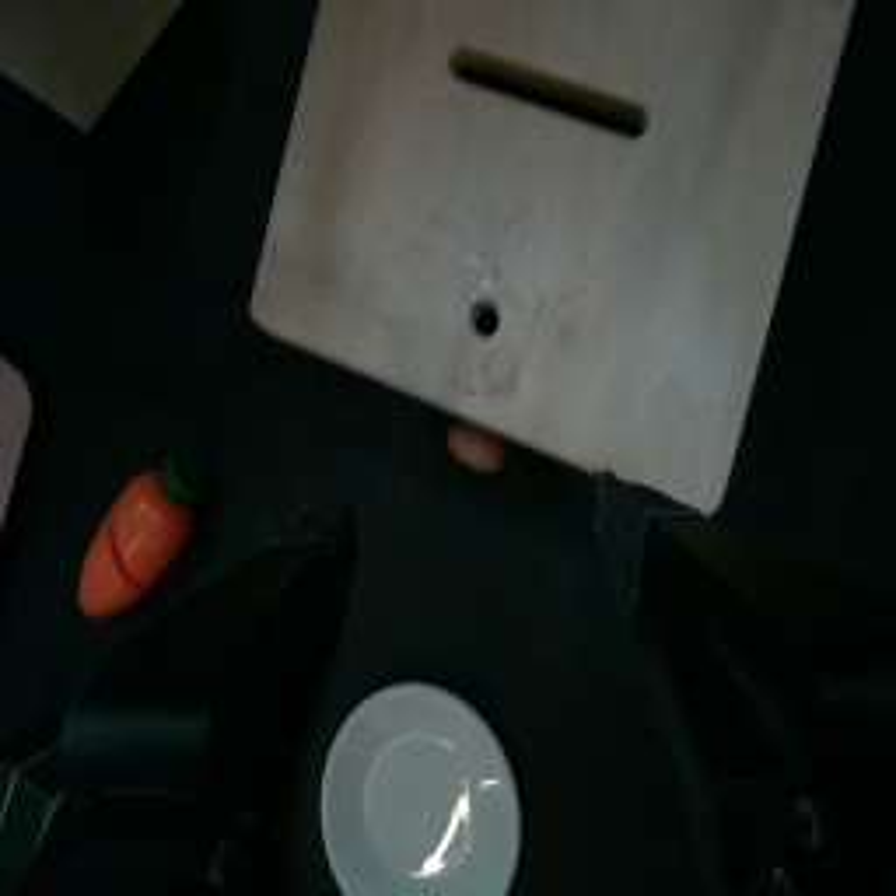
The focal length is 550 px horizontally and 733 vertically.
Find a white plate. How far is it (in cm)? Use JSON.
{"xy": [418, 789], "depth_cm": 26.3}
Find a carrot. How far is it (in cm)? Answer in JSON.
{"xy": [134, 537], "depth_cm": 25.8}
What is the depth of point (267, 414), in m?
0.279
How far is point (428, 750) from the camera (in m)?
0.262
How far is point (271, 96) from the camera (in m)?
0.282
